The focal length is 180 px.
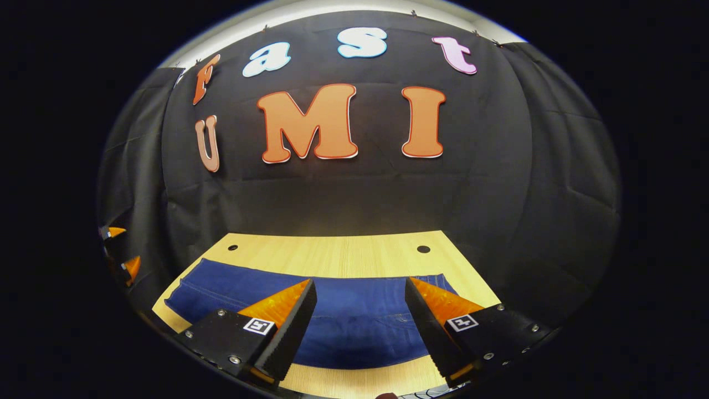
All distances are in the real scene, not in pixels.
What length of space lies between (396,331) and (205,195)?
84.1cm

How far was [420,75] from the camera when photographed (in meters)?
0.461

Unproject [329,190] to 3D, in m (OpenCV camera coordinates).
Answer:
(-0.095, -0.054, 0.640)

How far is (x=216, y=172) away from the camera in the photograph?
550mm

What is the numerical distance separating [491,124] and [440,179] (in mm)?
395

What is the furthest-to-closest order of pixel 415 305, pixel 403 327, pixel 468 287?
pixel 468 287
pixel 403 327
pixel 415 305

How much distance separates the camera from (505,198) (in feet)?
1.902

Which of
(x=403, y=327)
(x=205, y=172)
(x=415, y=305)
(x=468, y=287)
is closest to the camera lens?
(x=415, y=305)

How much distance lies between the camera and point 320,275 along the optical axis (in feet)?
1.643

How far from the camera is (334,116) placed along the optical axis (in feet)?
1.729

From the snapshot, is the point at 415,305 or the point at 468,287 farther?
the point at 468,287

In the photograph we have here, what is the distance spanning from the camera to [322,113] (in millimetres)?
520

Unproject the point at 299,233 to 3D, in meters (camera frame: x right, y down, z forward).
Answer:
(-0.237, 0.143, 0.721)

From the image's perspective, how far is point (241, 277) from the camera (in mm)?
446

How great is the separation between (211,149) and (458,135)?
96.9 centimetres

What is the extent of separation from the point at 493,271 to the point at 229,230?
1.310m

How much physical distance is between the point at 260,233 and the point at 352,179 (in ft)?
1.597

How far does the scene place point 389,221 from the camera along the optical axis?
706mm

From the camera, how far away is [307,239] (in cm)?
72.6

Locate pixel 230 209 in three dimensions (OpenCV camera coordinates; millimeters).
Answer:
(-540, 28, 627)

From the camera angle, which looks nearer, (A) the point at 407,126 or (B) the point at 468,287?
(B) the point at 468,287

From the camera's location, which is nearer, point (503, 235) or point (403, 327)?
point (403, 327)

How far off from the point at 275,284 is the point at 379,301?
30.4 cm
